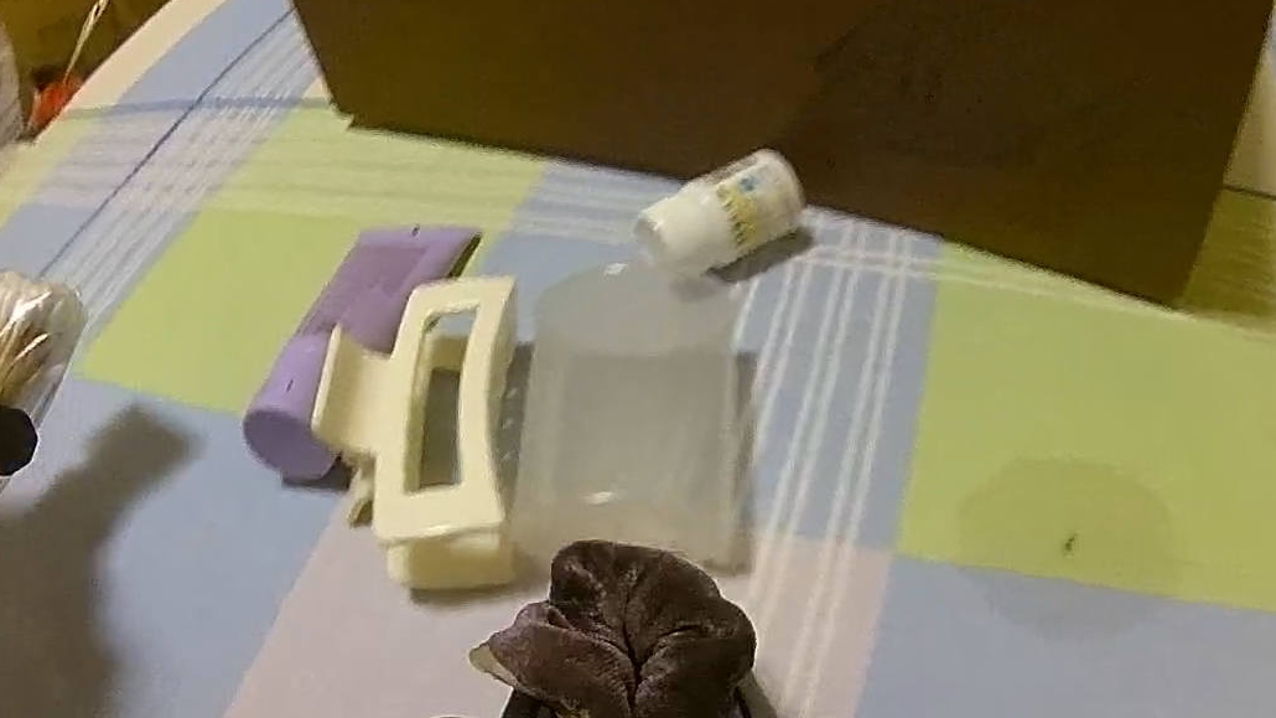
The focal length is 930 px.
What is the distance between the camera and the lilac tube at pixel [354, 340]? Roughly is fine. Looks like 23 cm.
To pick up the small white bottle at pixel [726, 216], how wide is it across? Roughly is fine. It measures about 3 cm.
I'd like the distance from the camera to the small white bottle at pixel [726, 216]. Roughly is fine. It's about 26 cm away.
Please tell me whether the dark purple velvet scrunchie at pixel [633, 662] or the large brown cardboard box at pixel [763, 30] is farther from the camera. the large brown cardboard box
